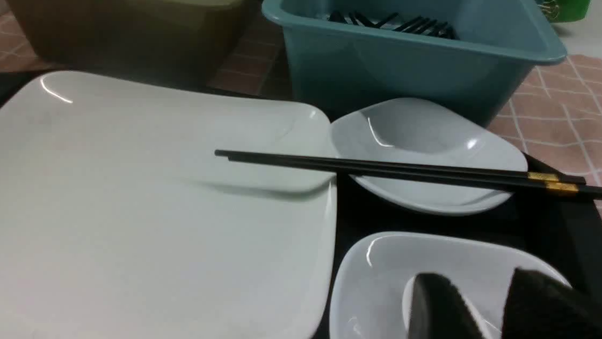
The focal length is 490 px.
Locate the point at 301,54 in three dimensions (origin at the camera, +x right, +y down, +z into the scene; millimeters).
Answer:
(0, -91, 389)

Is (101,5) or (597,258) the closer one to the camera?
(597,258)

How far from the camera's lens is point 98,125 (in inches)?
14.94

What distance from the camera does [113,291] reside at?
0.267m

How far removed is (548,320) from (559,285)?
0.019m

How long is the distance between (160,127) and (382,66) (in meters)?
0.180

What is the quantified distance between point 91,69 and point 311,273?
0.305 meters

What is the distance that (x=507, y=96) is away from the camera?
1.287 feet

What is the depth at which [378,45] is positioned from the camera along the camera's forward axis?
36.5 cm

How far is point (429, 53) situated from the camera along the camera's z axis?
1.188ft

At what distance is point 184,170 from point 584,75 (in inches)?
18.02

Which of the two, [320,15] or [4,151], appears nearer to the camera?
[4,151]

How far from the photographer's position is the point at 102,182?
33.4 centimetres

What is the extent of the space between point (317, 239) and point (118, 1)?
243 mm

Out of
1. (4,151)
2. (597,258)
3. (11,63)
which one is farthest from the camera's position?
(11,63)

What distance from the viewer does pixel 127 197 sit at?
1.065ft

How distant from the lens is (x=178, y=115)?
39.3 centimetres

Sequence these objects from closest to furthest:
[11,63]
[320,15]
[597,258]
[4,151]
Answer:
1. [597,258]
2. [4,151]
3. [11,63]
4. [320,15]

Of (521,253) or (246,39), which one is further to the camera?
(246,39)

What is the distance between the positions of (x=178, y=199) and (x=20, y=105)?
5.47 inches

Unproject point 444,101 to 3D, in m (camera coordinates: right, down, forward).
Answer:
(0.118, -0.055, 0.401)

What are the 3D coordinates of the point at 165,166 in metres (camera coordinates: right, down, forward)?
(-0.098, -0.002, 0.353)

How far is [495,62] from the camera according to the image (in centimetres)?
36.0
